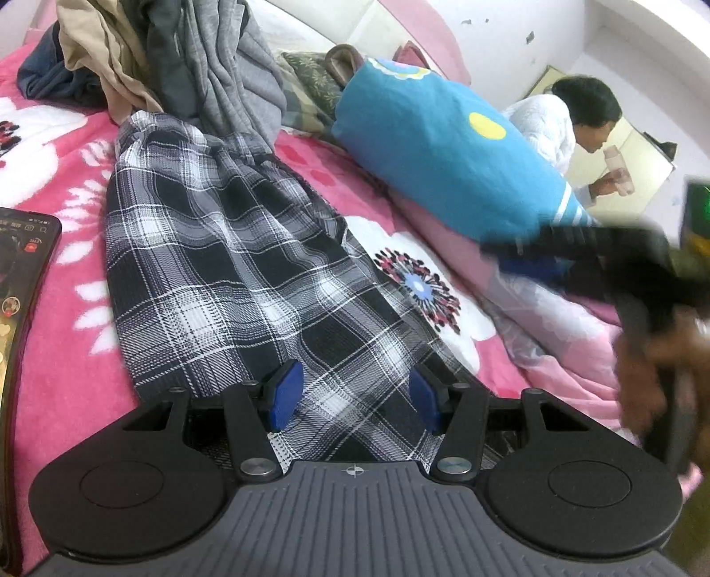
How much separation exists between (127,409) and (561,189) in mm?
520

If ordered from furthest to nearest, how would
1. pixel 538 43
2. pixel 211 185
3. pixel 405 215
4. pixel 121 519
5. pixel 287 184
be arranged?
pixel 538 43 → pixel 405 215 → pixel 287 184 → pixel 211 185 → pixel 121 519

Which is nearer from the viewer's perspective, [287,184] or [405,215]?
[287,184]

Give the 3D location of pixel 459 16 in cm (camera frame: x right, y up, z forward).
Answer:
(41.7, 111.0, 95.3)

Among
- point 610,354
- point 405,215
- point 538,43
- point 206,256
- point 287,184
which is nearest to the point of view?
point 206,256

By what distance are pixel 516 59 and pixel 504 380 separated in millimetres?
1907

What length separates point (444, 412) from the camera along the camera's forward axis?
9.5 centimetres

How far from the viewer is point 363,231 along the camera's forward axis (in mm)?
410

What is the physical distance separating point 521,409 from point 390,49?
43.65 inches

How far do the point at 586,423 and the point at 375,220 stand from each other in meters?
0.415

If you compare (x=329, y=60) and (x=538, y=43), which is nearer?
(x=329, y=60)

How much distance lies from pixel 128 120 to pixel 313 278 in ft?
0.652

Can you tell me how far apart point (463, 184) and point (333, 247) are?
249mm

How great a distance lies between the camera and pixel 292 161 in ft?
1.492

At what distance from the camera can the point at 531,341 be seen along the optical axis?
0.398 m

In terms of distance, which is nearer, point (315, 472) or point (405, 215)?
point (315, 472)

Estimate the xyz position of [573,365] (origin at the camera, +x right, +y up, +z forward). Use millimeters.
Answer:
(289, -101, 364)

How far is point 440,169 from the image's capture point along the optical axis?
0.426 m

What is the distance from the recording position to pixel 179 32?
0.637 ft

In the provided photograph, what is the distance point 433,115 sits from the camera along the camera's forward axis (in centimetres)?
41.9

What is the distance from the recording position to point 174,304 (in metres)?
0.138

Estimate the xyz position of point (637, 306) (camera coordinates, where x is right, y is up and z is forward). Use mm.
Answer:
(168, -10, 145)

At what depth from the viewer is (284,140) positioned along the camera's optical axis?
491mm
